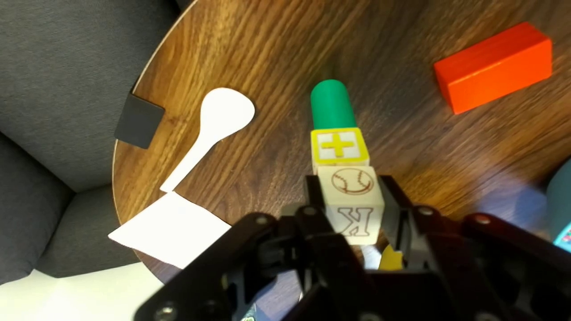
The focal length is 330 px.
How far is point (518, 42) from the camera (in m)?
0.203
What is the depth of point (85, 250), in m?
1.263
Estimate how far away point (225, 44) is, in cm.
21.9
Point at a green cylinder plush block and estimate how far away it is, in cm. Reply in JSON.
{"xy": [332, 110], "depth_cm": 21.4}
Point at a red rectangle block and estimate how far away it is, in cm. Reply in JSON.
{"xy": [504, 63], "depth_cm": 20.1}
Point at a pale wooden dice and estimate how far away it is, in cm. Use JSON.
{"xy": [353, 199], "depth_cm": 15.4}
